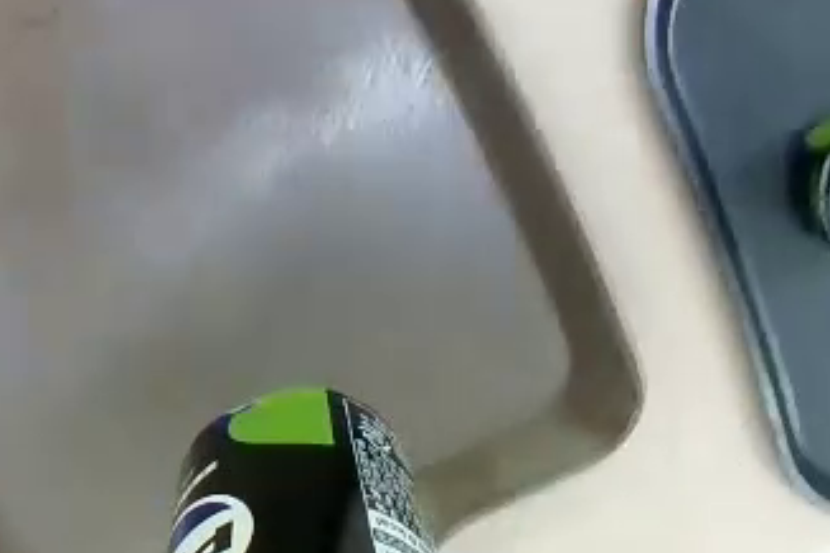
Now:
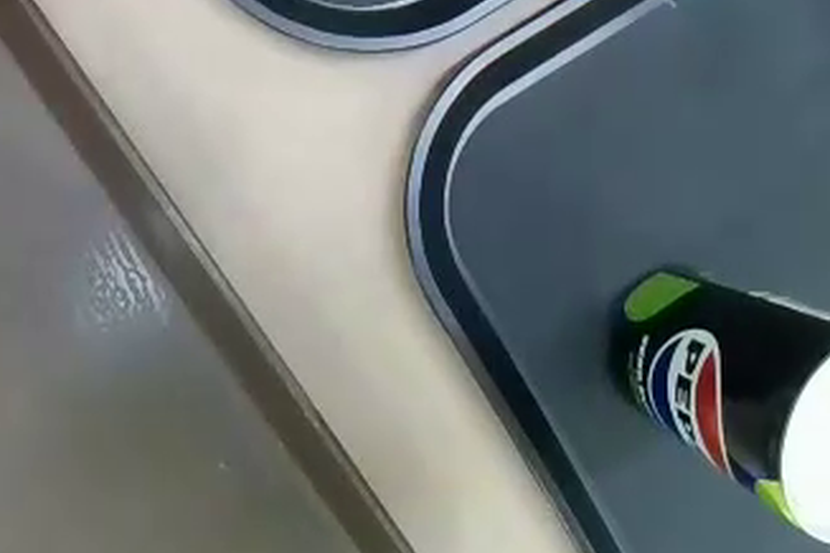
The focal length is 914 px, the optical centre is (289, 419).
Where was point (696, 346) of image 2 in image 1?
out of view
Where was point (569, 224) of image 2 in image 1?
[766, 64]
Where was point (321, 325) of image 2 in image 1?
[554, 110]
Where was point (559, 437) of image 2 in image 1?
[739, 249]
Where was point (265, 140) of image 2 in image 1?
out of view
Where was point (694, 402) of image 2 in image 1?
out of view
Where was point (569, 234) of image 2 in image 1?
[766, 72]
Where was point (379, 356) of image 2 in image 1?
[599, 147]
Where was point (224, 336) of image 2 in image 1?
[472, 103]
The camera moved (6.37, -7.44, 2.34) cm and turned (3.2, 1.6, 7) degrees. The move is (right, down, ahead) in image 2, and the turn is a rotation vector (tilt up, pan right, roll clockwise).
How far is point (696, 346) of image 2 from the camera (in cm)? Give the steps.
Match in image 1: out of view, so can't triangulate
Depth by eye ≈ 23.6 cm
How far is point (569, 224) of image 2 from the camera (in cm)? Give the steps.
Match in image 1: (766, 64)
Lens distortion: too large to triangulate
Depth by eye ≈ 28.6 cm
